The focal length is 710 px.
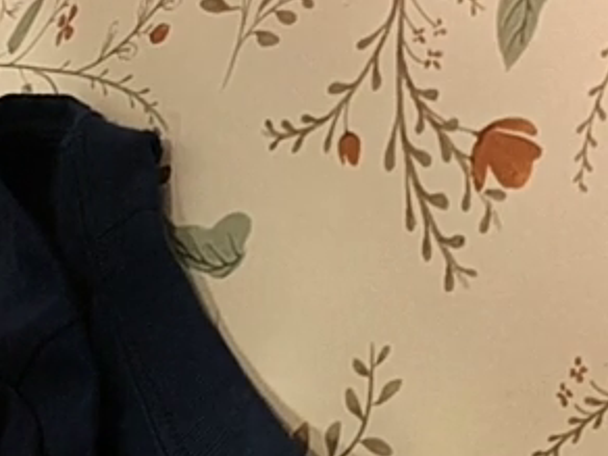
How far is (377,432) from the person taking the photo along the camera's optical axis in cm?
10.9

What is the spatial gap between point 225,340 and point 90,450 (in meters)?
0.040

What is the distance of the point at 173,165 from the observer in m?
0.158

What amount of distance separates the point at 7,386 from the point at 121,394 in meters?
0.033

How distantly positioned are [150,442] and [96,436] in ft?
0.051

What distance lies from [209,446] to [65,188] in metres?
0.078

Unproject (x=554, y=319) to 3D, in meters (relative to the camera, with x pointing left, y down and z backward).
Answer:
(-0.035, 0.013, -0.094)

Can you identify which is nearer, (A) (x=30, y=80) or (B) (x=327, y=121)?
(B) (x=327, y=121)

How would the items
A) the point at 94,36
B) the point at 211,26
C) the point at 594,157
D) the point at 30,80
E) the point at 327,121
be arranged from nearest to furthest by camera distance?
1. the point at 594,157
2. the point at 327,121
3. the point at 211,26
4. the point at 94,36
5. the point at 30,80

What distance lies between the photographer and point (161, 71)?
0.170 metres

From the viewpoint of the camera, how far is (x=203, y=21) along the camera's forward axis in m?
0.162

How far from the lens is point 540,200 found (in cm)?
9.9

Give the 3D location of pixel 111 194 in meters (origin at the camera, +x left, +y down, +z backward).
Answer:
(0.045, -0.008, -0.162)

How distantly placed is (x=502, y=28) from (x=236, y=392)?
0.259 ft

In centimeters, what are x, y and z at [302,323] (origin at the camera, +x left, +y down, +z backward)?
(0.0, 1.7, -12.4)

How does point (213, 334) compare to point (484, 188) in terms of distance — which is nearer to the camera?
point (484, 188)

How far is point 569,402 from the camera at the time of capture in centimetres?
9.0

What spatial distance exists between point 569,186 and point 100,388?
0.347 ft

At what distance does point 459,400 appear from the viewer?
0.101 meters

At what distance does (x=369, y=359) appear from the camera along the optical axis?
11.3cm

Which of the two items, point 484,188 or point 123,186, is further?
point 123,186

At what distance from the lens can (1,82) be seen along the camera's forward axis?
0.796 ft

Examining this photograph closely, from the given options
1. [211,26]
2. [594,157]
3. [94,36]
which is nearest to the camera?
[594,157]
